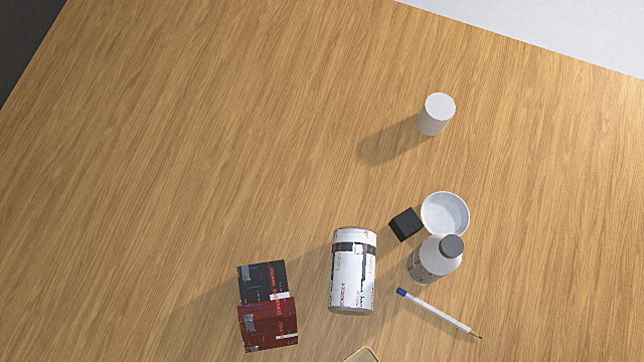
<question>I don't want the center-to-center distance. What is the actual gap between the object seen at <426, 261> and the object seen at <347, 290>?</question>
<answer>About 5.2 centimetres</answer>
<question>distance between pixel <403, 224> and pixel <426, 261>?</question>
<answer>About 10.4 centimetres</answer>
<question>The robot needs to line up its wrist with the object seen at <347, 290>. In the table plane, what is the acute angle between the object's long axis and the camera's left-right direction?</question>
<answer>About 85 degrees</answer>
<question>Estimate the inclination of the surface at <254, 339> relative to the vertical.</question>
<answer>About 23 degrees</answer>
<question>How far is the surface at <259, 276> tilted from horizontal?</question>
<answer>About 0 degrees</answer>
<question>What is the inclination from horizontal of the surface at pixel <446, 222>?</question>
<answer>About 0 degrees</answer>
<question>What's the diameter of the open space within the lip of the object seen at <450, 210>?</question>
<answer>About 7.6 centimetres</answer>
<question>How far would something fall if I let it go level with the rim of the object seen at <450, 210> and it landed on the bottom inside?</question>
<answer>About 1.3 centimetres</answer>
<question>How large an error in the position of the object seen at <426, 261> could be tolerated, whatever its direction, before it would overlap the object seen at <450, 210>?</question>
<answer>About 2.2 centimetres</answer>
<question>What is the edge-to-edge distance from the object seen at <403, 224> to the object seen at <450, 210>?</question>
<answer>About 0.6 centimetres</answer>
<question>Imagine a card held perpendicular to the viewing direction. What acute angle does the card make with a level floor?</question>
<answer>About 20 degrees</answer>
